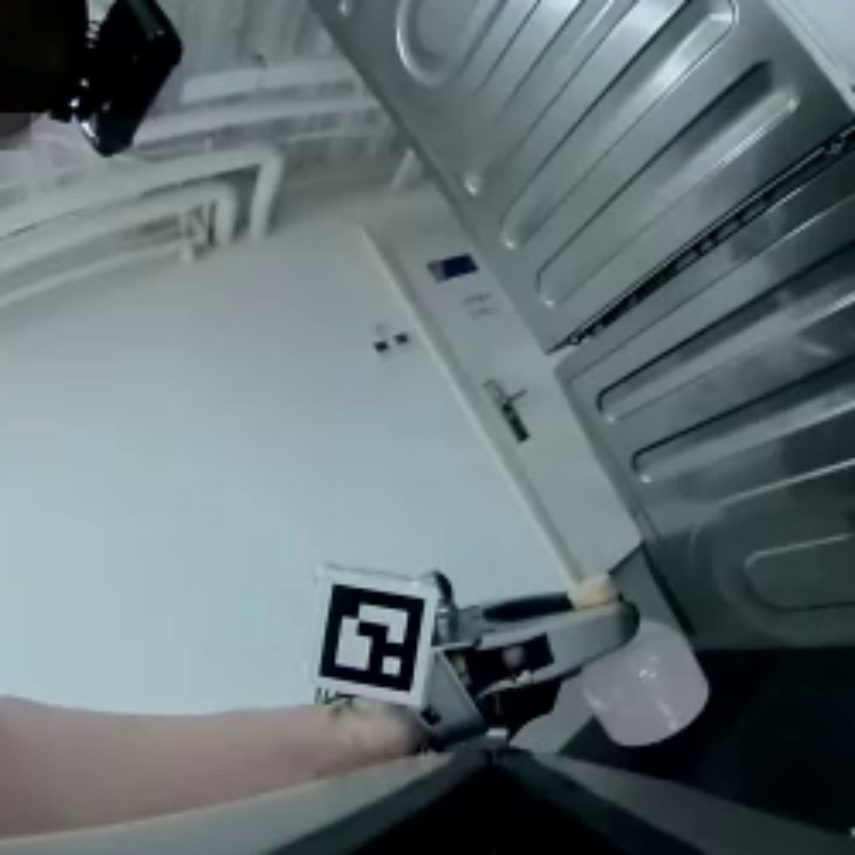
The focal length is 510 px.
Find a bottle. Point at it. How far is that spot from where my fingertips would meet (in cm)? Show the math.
Where the fingertips would meet: at (468, 731), depth ≈ 10.7 cm
Bottle: at (644, 692), depth ≈ 31.5 cm
Ahead = object depth - fingertip depth = 31.5 - 10.7 = 20.8 cm
Right of the fingertips ≈ 10.0 cm
Down from the fingertips ≈ 7.9 cm
Straight-line distance = √(ahead² + right² + down²) = √(20.8² + 10.0² + 7.9²) = 24.4 cm
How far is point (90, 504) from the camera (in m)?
1.52
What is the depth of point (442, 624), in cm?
29.4
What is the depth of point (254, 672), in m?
1.68
